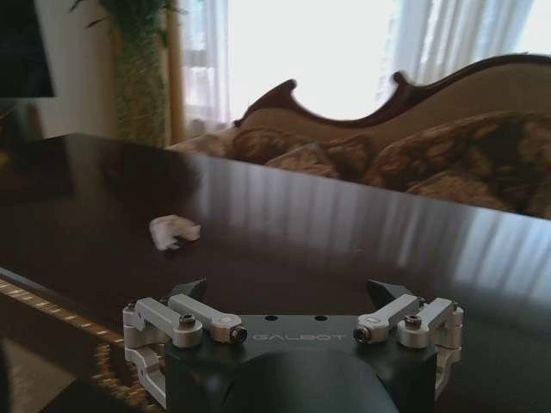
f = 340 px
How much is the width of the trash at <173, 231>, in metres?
Roughly 0.041 metres
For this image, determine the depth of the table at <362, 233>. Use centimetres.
Roughly 45.1 centimetres
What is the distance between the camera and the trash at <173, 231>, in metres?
Roughly 0.398 metres
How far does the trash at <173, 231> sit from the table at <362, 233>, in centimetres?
Roughly 24.3 centimetres
